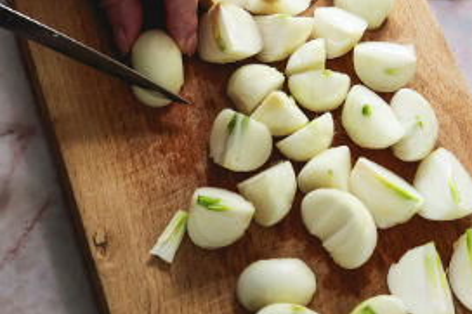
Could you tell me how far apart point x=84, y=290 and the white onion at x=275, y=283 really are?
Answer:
10.2 cm
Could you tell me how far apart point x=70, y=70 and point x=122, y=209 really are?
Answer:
8.3 cm
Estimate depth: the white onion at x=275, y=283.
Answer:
59.5 cm
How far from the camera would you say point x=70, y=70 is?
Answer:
65.7 cm
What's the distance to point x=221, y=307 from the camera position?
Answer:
60.4 cm
